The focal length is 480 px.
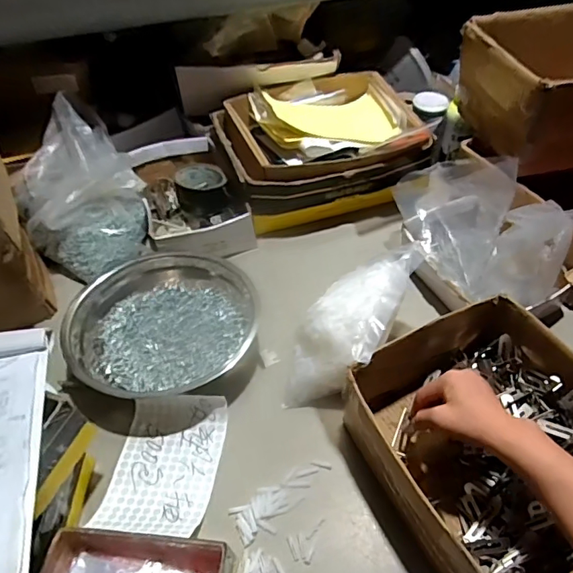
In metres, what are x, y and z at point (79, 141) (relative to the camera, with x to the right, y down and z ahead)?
(-0.287, -0.194, 0.829)

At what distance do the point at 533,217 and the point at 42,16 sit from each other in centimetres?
73.2

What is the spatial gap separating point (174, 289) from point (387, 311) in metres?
0.369

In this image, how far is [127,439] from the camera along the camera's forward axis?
2.090 feet

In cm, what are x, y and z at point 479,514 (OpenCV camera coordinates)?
(22.8, 26.9, 49.3)

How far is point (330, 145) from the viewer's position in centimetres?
86.1

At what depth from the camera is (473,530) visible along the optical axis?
47.7cm

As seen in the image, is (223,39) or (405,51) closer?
(223,39)

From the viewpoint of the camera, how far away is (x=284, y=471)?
57.5cm

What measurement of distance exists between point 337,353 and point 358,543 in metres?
0.235

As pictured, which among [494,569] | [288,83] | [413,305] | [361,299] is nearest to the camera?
[494,569]

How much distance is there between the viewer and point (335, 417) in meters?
0.624

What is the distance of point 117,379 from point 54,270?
277mm

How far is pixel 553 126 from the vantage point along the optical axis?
0.705 m

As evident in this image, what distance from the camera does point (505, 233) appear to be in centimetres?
70.5

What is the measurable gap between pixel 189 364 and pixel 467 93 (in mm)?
617

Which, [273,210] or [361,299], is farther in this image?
[273,210]

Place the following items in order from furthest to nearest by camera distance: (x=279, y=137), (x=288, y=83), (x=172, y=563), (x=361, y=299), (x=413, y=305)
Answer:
(x=288, y=83) → (x=279, y=137) → (x=413, y=305) → (x=361, y=299) → (x=172, y=563)

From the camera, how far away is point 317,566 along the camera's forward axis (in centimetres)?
49.3

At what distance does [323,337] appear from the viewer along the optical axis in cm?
61.1

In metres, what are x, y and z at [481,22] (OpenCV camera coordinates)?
(0.308, -0.390, 0.784)

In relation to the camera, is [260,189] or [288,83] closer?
[260,189]

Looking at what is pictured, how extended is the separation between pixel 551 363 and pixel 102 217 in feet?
2.287
